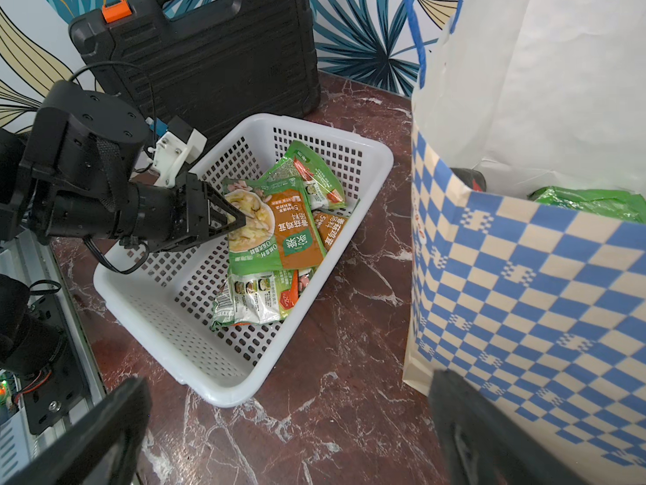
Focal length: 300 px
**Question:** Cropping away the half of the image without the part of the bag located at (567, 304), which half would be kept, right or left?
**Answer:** right

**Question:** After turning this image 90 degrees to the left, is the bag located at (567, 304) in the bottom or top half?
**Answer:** top

